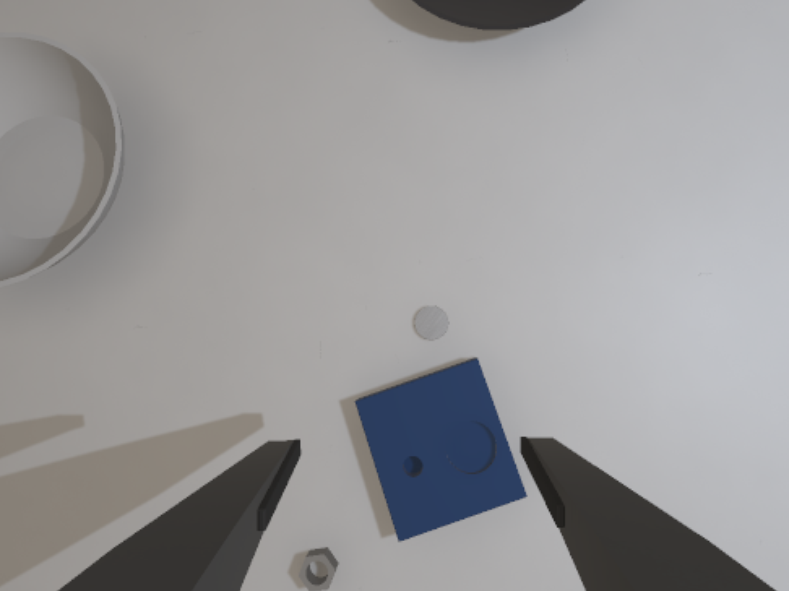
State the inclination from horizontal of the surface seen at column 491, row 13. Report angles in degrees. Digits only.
35

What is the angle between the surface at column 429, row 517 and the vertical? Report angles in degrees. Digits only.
90

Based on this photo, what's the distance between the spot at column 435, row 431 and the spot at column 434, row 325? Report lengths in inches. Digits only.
2

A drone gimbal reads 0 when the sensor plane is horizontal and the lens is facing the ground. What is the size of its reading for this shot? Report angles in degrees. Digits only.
6

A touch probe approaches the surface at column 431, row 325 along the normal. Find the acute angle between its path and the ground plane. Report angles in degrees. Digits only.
90

